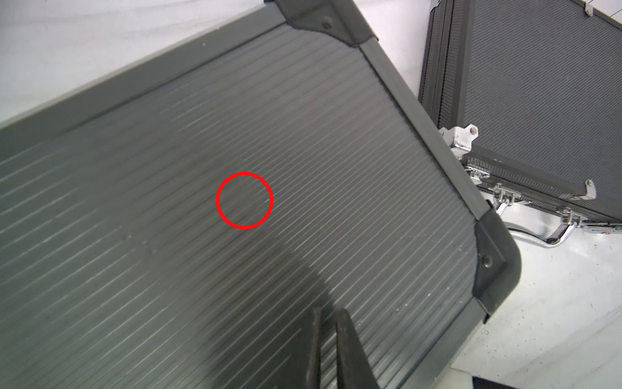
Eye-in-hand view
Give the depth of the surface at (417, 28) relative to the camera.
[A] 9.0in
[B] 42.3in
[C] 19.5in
[A] 9.0in
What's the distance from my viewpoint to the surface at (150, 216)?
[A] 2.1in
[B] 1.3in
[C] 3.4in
[C] 3.4in
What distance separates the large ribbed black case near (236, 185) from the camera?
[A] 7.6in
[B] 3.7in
[B] 3.7in
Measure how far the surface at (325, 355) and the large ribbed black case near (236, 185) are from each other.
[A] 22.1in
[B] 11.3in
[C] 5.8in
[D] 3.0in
[D] 3.0in
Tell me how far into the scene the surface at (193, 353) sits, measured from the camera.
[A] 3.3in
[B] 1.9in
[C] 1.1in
[A] 3.3in
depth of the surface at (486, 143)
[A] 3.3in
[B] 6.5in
[B] 6.5in
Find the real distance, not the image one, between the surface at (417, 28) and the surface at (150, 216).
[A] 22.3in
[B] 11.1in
[B] 11.1in
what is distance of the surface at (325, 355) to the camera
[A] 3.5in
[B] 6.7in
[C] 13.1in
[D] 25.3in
[A] 3.5in
